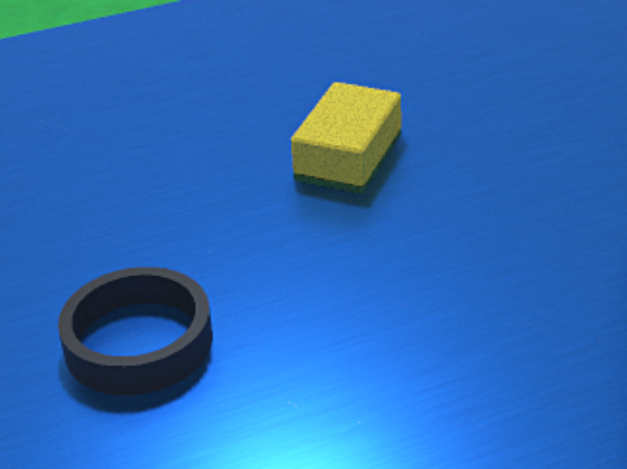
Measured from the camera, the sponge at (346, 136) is 0.898 metres away.
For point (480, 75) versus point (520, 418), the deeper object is point (480, 75).
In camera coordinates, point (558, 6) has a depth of 1.124 metres.
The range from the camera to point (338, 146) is 0.890 metres.
